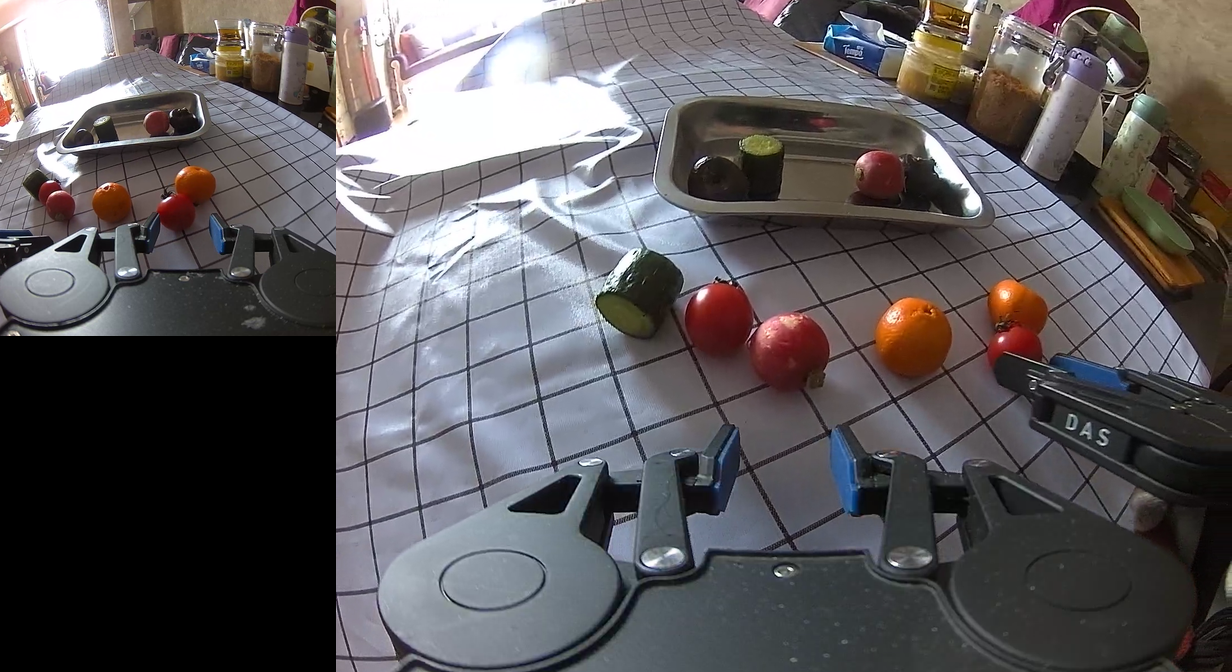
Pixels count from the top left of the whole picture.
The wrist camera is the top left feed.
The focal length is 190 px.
Question: Tell me if the small tomato near (176, 212) is nearer to the camera than 30 centimetres. (Y/N)
Answer: Y

Question: What depth would a depth sensor at the camera report for the spot at pixel (321, 203)? In centimetres, please. No need to be exact. Spell it out.
Answer: sixteen centimetres

Question: Compare the depth of the spot at pixel (49, 45) and the orange near (195, 184). Which is farther?
Answer: the spot at pixel (49, 45)

Question: Please report the distance between the lens and the spot at pixel (156, 34). In centimetres, please. No need to be exact. Spell it out.
Answer: three hundred forty-eight centimetres

Question: Check: the spot at pixel (167, 150) nearer than 10 centimetres to camera? (Y/N)
Answer: N

Question: Estimate the camera's range to the spot at pixel (304, 78). In centimetres, please. No need to be exact. Spell it out.
Answer: thirty-two centimetres

Question: what depth is the spot at pixel (274, 164) at
In centimetres, please. No need to be exact. Spell it out.
Answer: twenty-two centimetres

